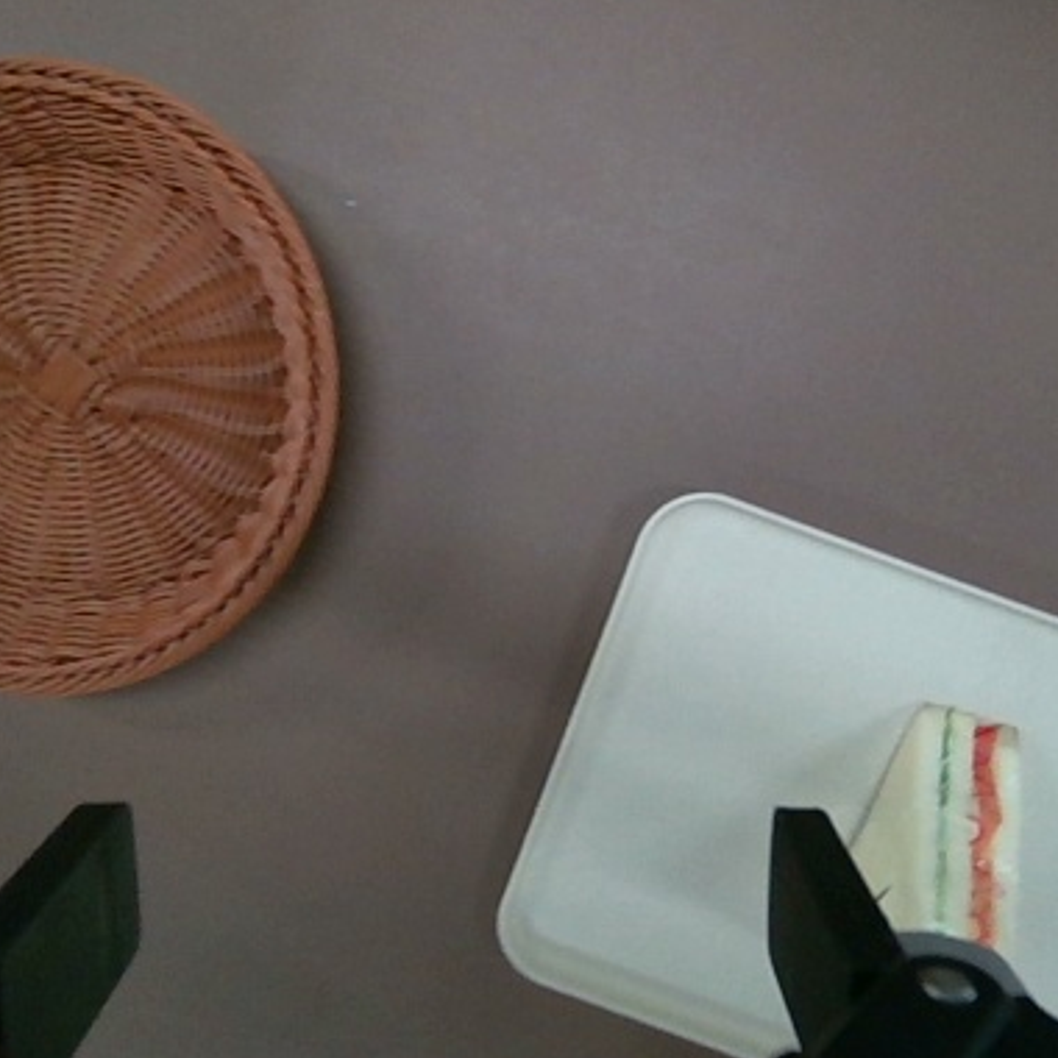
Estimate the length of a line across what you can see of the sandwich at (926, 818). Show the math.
True size ≈ 6.8 cm
Opposite edges: (869, 806), (1018, 839)
Apparent size = sqrt((1018 - 869)^2 + (839 - 806)^2) = 153 px
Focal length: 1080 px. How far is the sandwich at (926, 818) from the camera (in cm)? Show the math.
Distance from the camera = focal length * true size / apparent size = 1080 * 6.8 / 153 = 48.0 cm
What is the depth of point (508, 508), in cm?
53.8
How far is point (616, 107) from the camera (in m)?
0.52
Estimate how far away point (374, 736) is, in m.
0.55
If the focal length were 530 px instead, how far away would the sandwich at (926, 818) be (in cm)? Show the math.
Distance from the camera = focal length * true size / apparent size = 530 * 6.8 / 153 = 23.6 cm
